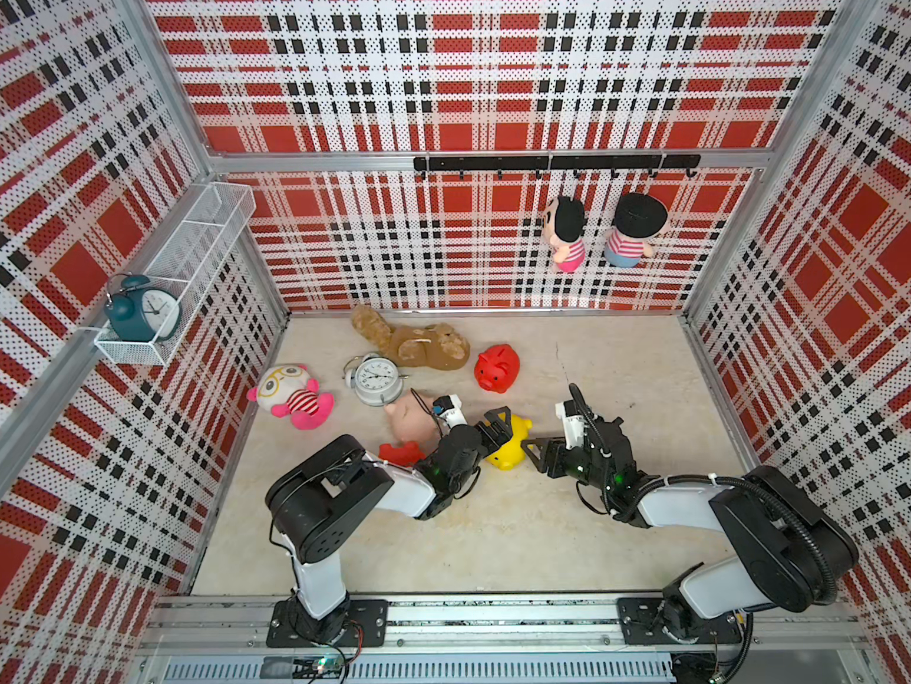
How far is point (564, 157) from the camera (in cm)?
89.7
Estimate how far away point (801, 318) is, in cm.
87.0
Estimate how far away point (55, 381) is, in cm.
56.5
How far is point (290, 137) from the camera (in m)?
0.890
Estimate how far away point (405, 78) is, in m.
0.809
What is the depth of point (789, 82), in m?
0.821
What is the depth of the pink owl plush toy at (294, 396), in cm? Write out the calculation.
Edge pixels: (280, 417), (307, 376)
Actual span ≈ 11.4 cm
Span in the image = sqrt((307 - 280)^2 + (417 - 376)^2) = 49 px
Focal length ≈ 430 px
Distance = focal length * actual span / span in the image = 430 * 11.4 / 49 = 100.0 cm
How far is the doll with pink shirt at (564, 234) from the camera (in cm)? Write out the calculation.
Edge pixels: (562, 196), (565, 271)
Actual span ≈ 17.0 cm
Span in the image = sqrt((565 - 562)^2 + (271 - 196)^2) = 75 px
Distance = focal length * actual span / span in the image = 430 * 17.0 / 75 = 97.5 cm
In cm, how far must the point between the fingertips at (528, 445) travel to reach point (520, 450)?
2.6
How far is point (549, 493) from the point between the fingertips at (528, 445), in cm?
11.4
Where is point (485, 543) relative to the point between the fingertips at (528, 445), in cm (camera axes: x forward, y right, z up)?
-5.9, -9.0, -17.8
